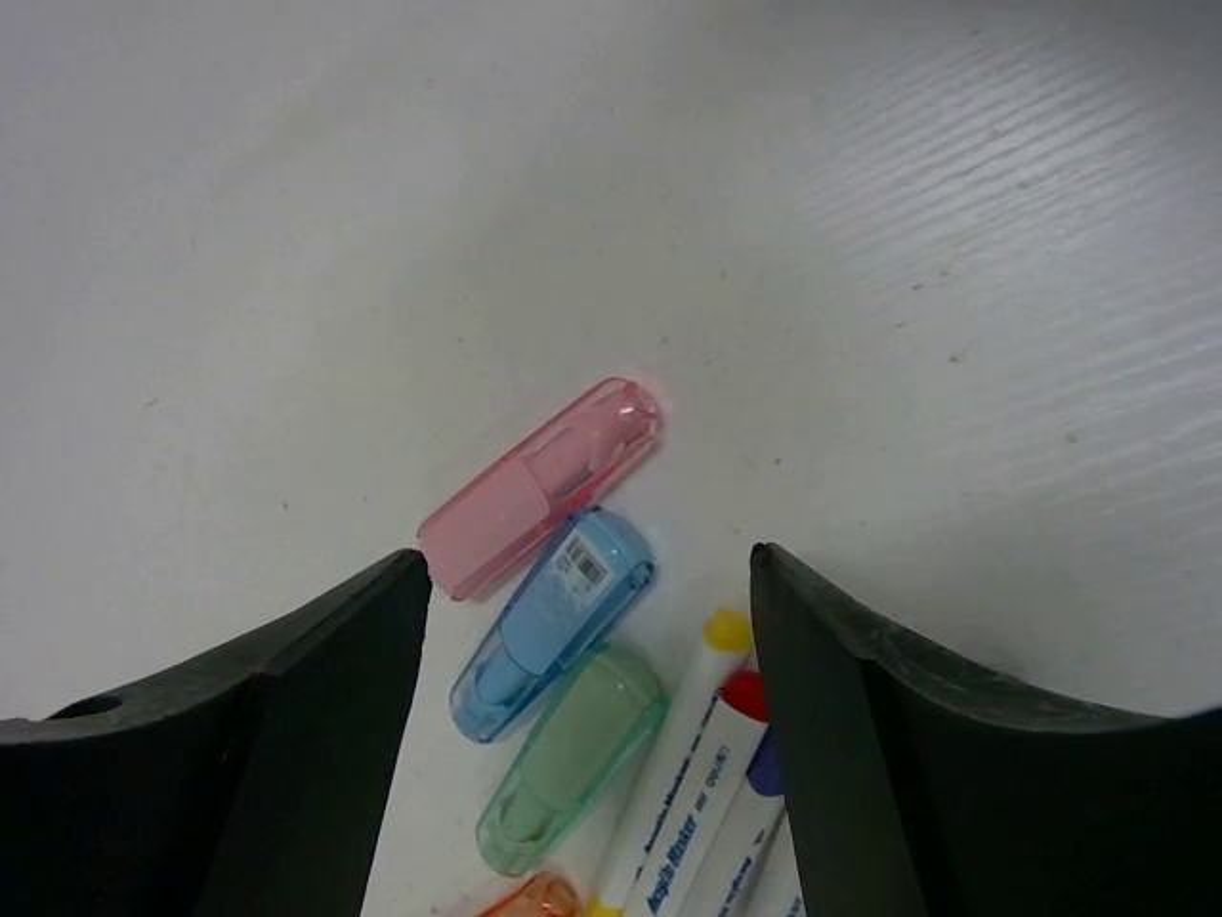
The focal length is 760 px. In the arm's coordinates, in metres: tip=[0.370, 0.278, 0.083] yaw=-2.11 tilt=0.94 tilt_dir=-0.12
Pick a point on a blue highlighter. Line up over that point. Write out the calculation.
Blue highlighter: at (596, 568)
Where the gripper would land: (694, 528)
Offset right in the image ≈ -0.021 m
Offset up in the image ≈ -0.010 m
Image right, in the arm's axes = (cos(yaw), sin(yaw)) = (cos(-2.11), sin(-2.11)) = (-0.513, -0.858)
Image up, in the arm's axes = (-sin(yaw), cos(yaw)) = (0.858, -0.513)
Move = offset right × image right + offset up × image up = -0.021 × (-0.513, -0.858) + (-0.010) × (0.858, -0.513) = (0.002, 0.023) m
Target = tip + move = (0.370, 0.278) + (0.002, 0.023) = (0.372, 0.301) m
Distance to move = √(0.002² + 0.023²) = 0.023 m
Lined up before moving (within 0.02 m)? 0.023 ≥ 0.02, so no
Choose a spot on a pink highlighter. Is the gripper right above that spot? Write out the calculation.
Pink highlighter: at (592, 444)
Where the gripper would land: (694, 528)
Offset right in the image ≈ -0.024 m
Offset up in the image ≈ 0.022 m
Image right, in the arm's axes = (cos(yaw), sin(yaw)) = (cos(-2.11), sin(-2.11)) = (-0.513, -0.858)
Image up, in the arm's axes = (-sin(yaw), cos(yaw)) = (0.858, -0.513)
Move = offset right × image right + offset up × image up = -0.024 × (-0.513, -0.858) + 0.022 × (0.858, -0.513) = (0.031, 0.009) m
Target = tip + move = (0.370, 0.278) + (0.031, 0.009) = (0.401, 0.287) m
Distance to move = √(0.031² + 0.009²) = 0.032 m
Lined up (within 0.02 m)? 0.032 ≥ 0.02, so no
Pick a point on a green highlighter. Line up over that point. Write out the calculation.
Green highlighter: at (604, 715)
Where the gripper would land: (694, 528)
Offset right in the image ≈ -0.023 m
Offset up in the image ≈ -0.050 m
Image right, in the arm's axes = (cos(yaw), sin(yaw)) = (cos(-2.11), sin(-2.11)) = (-0.513, -0.858)
Image up, in the arm's axes = (-sin(yaw), cos(yaw)) = (0.858, -0.513)
Move = offset right × image right + offset up × image up = -0.023 × (-0.513, -0.858) + (-0.050) × (0.858, -0.513) = (-0.031, 0.045) m
Target = tip + move = (0.370, 0.278) + (-0.031, 0.045) = (0.339, 0.323) m
Distance to move = √((-0.031)² + 0.045²) = 0.055 m
Lined up before moving (within 0.02 m)? 0.055 ≥ 0.02, so no
